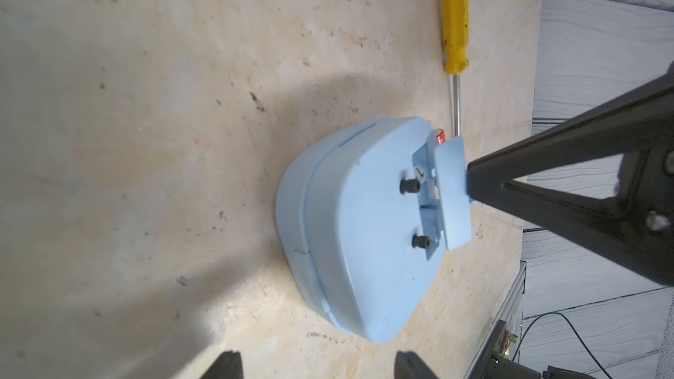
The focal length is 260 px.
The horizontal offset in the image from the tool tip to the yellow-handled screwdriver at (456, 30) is 109 mm right.
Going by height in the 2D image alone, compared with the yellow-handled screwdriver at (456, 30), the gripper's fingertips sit lower.
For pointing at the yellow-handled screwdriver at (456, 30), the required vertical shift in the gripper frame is up.
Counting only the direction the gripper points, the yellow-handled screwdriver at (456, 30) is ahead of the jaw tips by 170 mm.
